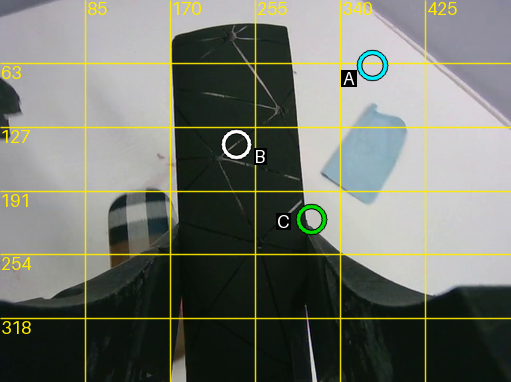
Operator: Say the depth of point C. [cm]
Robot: Roughly 34.5 centimeters.
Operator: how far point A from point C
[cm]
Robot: Roughly 27.2 centimeters.
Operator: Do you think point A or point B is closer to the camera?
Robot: Point B.
